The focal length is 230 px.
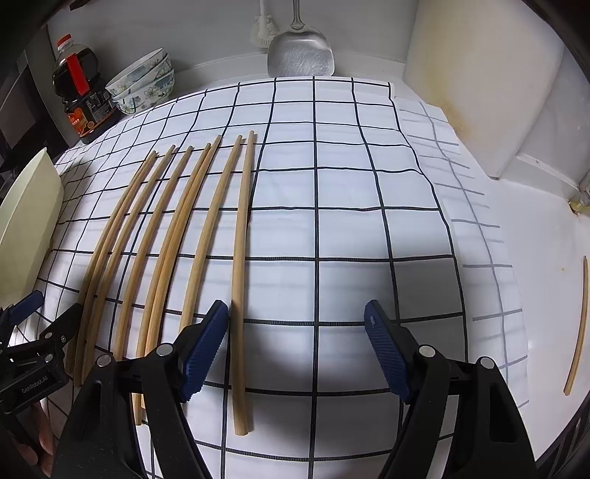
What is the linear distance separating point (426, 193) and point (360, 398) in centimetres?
15.0

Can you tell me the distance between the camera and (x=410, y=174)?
6.39 inches

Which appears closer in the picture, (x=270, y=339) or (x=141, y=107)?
(x=270, y=339)

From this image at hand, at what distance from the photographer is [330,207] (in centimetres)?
15.2

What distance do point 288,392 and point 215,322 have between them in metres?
0.05

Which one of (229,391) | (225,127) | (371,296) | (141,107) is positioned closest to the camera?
(229,391)

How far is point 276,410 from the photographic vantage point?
0.10m

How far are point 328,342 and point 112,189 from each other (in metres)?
0.26

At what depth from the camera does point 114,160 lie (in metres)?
0.21

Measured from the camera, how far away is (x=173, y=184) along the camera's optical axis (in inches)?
6.76

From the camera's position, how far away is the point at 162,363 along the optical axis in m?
0.06

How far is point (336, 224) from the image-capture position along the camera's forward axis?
0.479ft

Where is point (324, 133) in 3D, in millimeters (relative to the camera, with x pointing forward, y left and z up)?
(196, -27, 113)

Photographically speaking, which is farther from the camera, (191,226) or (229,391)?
(191,226)

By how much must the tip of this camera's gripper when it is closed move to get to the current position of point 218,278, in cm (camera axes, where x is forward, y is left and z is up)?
(0.3, 4.8, 2.0)

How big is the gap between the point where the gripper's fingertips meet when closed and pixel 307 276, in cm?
2.3

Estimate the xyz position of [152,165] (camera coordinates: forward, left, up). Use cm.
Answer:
(19.0, 15.1, 9.0)

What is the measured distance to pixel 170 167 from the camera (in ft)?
0.61

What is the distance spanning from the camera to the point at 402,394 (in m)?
0.06

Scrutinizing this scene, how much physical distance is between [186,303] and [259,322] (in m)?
0.05

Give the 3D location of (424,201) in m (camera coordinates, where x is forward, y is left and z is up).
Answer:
(0.149, -0.097, 0.038)

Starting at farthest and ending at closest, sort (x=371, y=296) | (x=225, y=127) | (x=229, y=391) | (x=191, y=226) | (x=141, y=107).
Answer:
(x=141, y=107)
(x=225, y=127)
(x=191, y=226)
(x=371, y=296)
(x=229, y=391)

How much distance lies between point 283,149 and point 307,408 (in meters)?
0.19

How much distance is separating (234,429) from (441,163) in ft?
0.88

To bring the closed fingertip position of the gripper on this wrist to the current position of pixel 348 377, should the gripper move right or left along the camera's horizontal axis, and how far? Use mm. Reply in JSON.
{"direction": "right", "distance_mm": 26}

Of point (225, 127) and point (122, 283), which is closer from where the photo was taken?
point (122, 283)

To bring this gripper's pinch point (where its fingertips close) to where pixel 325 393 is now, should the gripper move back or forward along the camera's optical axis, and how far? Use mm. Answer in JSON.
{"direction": "back", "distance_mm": 30}
